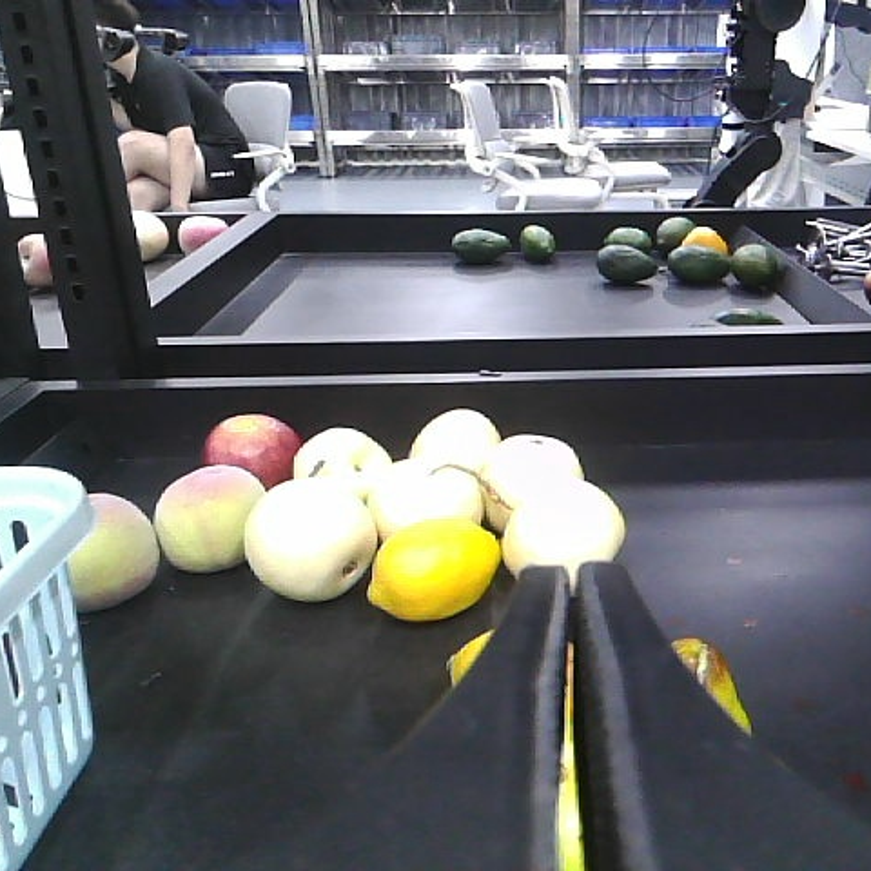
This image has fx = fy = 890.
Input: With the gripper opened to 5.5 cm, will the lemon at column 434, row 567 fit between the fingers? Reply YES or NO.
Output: NO
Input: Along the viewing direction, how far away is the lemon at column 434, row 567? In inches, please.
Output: 23 in
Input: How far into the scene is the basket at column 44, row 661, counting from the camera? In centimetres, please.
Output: 42 cm
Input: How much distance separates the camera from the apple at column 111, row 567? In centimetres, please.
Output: 60 cm
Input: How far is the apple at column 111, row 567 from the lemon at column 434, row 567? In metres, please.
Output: 0.22 m
